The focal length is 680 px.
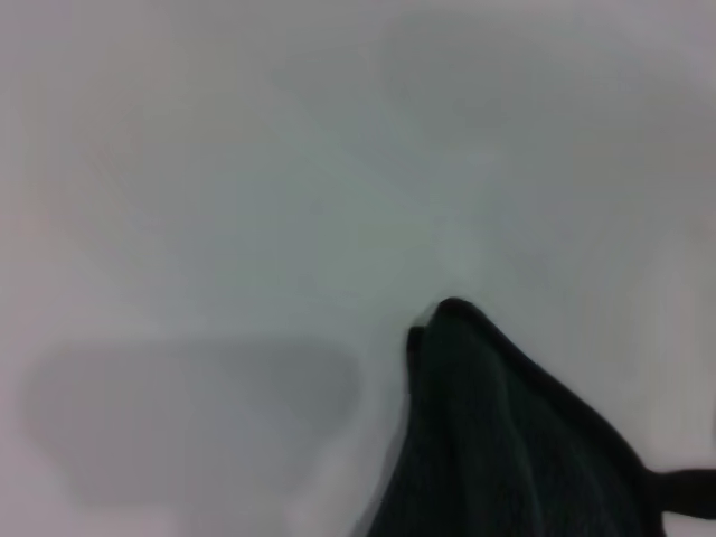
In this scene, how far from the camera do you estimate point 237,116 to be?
0.849 feet

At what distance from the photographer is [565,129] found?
272mm

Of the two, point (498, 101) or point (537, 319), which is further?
point (498, 101)

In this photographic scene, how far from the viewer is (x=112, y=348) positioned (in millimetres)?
224

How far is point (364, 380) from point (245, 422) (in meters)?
0.04

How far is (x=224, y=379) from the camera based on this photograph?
0.22 m

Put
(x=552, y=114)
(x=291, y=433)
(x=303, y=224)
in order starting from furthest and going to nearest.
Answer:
(x=552, y=114)
(x=303, y=224)
(x=291, y=433)

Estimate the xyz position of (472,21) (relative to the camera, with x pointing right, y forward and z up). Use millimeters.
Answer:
(51, 286, 104)

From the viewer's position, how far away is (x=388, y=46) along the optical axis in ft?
0.91

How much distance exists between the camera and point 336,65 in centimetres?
27.1

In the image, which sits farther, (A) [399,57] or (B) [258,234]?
(A) [399,57]

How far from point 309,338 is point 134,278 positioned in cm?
6.3

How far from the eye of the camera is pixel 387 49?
277mm

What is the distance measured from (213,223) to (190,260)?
16mm

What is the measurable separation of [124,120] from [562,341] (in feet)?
0.58

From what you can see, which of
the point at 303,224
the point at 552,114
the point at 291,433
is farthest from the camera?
the point at 552,114

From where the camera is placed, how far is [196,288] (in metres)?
0.23

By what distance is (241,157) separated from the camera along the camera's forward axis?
0.25 metres

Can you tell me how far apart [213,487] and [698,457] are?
0.16 meters

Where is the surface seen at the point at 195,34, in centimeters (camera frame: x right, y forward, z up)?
(-6.1, 27.0, 9.3)

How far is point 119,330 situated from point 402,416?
3.85 inches

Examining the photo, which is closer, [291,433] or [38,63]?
[291,433]

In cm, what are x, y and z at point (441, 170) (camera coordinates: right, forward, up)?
(3.5, 26.0, 3.9)
